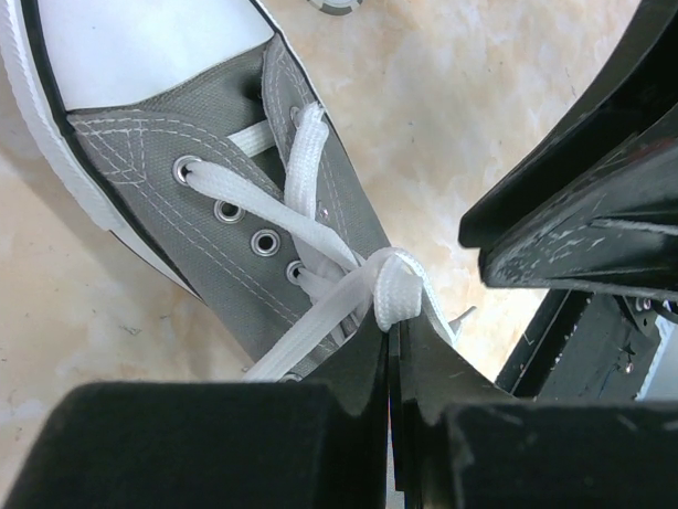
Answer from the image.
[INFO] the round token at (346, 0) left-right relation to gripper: left
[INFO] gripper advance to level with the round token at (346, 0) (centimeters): 14.4
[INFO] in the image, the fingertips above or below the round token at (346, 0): below
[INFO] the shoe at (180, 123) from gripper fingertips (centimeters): 8.3
